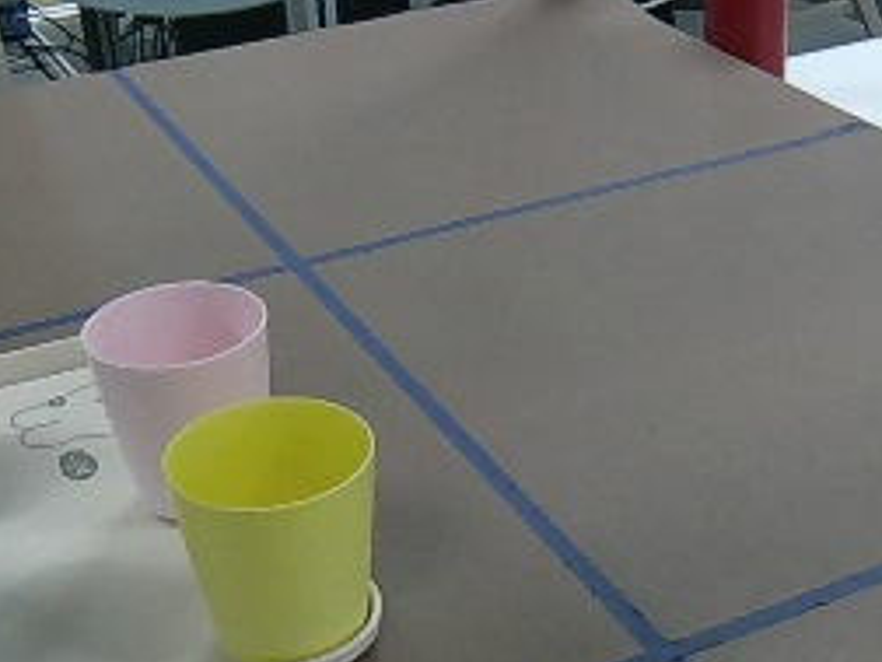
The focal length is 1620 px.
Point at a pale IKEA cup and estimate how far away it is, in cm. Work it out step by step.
Position in the image: (176, 348)
Edge pixels: (109, 419), (267, 364)
Span in the image = sqrt((267 - 109)^2 + (419 - 364)^2) = 167 px
Real span: about 6.9 cm
Depth = focal length * real span / span in the image = 1620 * 6.9 / 167 = 66.9 cm
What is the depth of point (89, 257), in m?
0.94
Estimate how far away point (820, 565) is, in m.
0.66
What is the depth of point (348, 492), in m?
0.57
